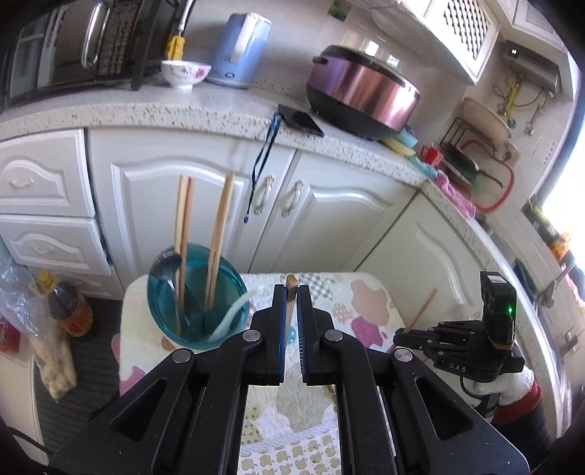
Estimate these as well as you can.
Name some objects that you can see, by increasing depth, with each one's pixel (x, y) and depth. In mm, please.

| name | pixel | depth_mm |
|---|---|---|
| teal plastic container | [230, 286] | 281 |
| white floral bowl | [182, 75] | 346 |
| black smartphone | [296, 119] | 397 |
| pink cloth | [466, 208] | 504 |
| teal plastic container | [406, 137] | 604 |
| red mug | [430, 155] | 798 |

